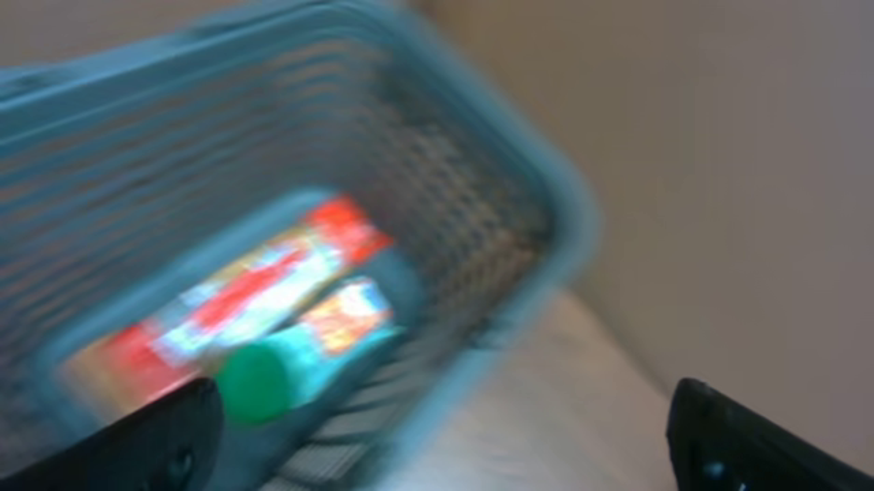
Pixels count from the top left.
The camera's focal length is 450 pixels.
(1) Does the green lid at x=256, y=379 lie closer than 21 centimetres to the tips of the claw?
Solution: No
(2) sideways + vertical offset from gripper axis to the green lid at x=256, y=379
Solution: Left: 16.2 centimetres; down: 20.6 centimetres
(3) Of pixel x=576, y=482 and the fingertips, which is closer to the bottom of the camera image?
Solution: Pixel x=576, y=482
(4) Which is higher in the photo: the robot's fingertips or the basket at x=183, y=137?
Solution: The basket at x=183, y=137
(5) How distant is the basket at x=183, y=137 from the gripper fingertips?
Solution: approx 36.3 centimetres
